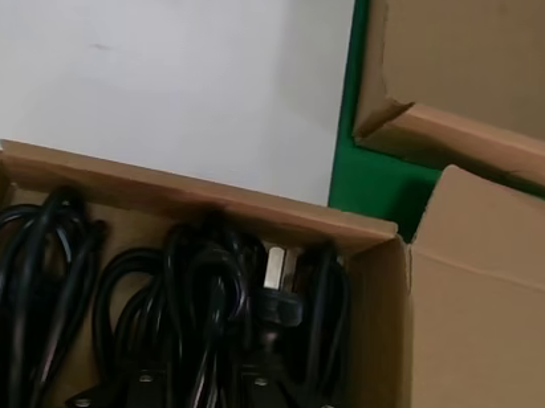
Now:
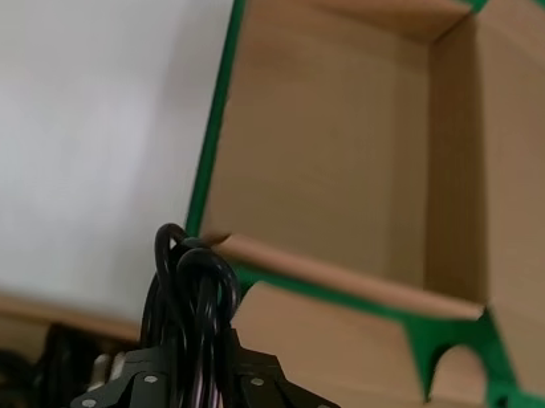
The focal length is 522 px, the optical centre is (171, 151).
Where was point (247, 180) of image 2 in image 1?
[407, 64]
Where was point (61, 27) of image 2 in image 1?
out of view
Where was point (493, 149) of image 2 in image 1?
out of view
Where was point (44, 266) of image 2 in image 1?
[183, 158]
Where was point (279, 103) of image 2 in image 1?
out of view
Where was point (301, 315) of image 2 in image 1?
[502, 207]
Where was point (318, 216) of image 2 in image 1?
[495, 104]
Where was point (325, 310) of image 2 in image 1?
[527, 203]
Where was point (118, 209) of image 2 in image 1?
[262, 96]
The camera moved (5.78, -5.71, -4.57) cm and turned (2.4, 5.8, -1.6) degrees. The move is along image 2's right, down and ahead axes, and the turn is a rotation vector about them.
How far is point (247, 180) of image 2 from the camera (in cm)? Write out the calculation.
Same point in image 1: (407, 64)
Lens distortion: small
With the camera's turn undone = (407, 64) rotated by (-2.4, -5.8, 1.6) degrees = (347, 95)
Parallax in x = 347 − 247 = 100 px
Pixels from centre = 347 − 171 = 176 px
Depth = (focal length × move right − pixels from centre × move ahead) / parallax = (522 × 5.78 − 176 × (-4.57)) / 100 = (3017.16 − (-804.32)) / 100 = 3821.48 / 100 = 38.2 cm
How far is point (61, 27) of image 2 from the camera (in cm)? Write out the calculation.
Same point in image 1: out of view, so can't triangulate
Depth ≈ 38.9 cm
